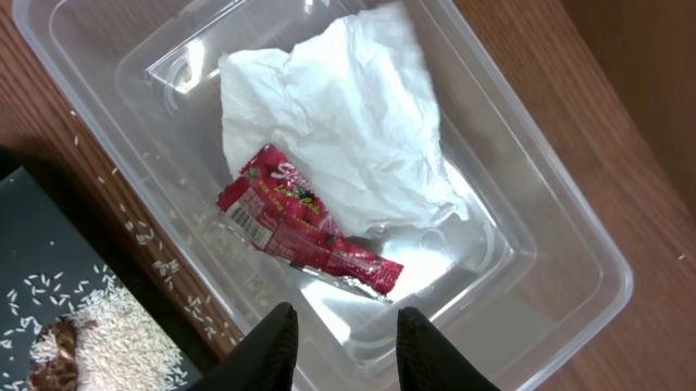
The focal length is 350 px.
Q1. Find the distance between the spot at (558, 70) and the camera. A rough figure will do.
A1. 0.30 m

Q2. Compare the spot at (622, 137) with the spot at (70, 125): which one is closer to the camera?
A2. The spot at (70, 125)

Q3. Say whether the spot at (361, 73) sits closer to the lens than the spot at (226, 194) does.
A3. No

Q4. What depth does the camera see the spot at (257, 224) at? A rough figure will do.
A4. 0.24 m

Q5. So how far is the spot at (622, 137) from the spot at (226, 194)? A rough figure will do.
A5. 0.33 m

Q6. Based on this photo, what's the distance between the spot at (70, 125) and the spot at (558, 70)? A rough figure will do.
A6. 0.40 m

